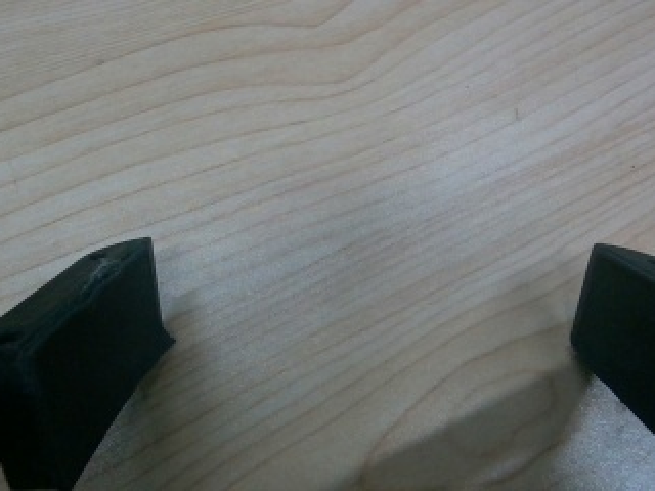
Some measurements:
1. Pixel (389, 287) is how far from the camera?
10.2 cm.
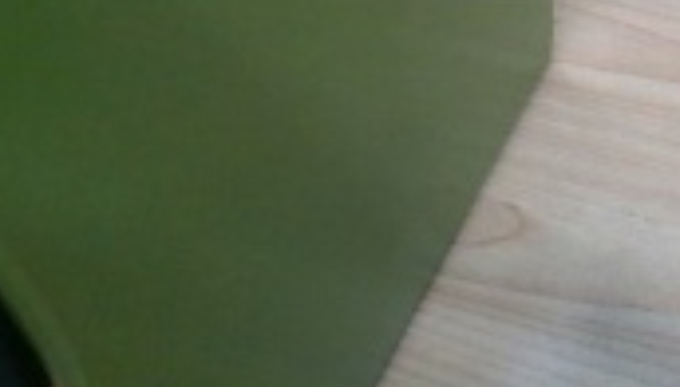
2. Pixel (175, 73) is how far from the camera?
8.8 cm.
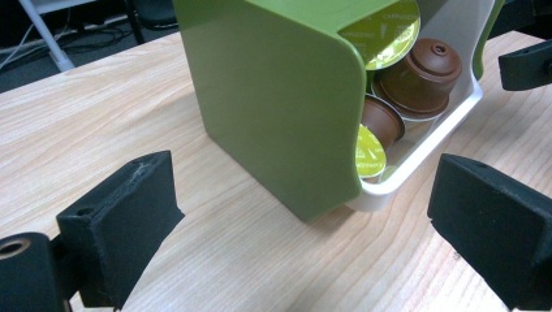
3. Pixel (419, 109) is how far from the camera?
17.9 cm.
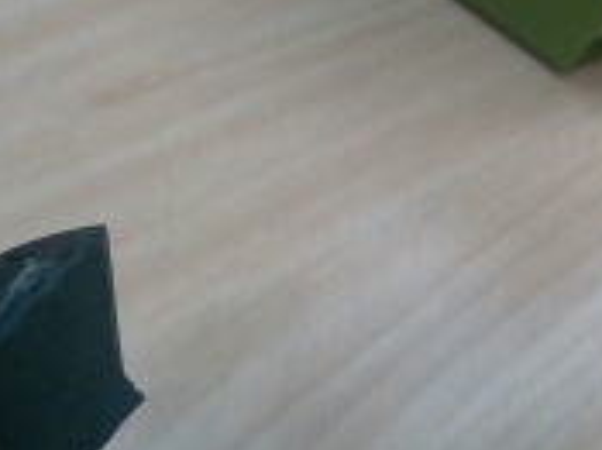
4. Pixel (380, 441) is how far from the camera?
14.2 cm.
